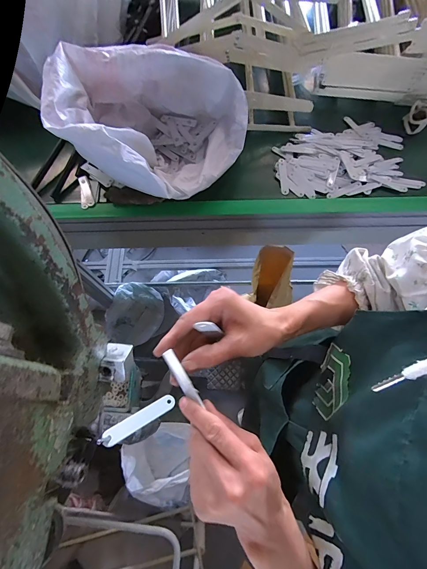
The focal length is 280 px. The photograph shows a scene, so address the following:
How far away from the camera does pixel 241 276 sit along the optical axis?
1.398m

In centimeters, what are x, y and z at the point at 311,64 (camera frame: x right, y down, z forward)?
(25.0, -56.4, 71.7)

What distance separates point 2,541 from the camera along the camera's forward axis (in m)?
0.108

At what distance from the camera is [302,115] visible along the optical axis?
0.757m

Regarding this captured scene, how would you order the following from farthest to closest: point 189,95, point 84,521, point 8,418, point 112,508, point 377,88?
point 112,508 → point 84,521 → point 377,88 → point 189,95 → point 8,418

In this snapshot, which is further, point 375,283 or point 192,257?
point 192,257

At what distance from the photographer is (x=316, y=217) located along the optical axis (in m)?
0.676

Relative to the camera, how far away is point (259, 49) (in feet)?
2.257

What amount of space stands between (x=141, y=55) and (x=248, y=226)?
1.343 ft

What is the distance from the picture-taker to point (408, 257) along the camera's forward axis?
0.300 metres

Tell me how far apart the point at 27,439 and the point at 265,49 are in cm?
87.9

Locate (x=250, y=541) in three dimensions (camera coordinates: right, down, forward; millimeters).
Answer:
(32, 220, 240)

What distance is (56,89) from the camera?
19.64 inches

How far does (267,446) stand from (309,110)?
80.8cm

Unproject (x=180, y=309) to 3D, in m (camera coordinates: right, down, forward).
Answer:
(-0.151, 0.115, 1.288)

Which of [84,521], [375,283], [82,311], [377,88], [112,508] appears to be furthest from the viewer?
[112,508]

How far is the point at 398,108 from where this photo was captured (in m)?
0.803

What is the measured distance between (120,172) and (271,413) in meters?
0.507

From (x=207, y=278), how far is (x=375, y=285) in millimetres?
1095

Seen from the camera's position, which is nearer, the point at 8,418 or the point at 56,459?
the point at 8,418

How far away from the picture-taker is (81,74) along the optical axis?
570mm

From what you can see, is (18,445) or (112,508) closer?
(18,445)

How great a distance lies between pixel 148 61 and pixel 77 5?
0.355 m
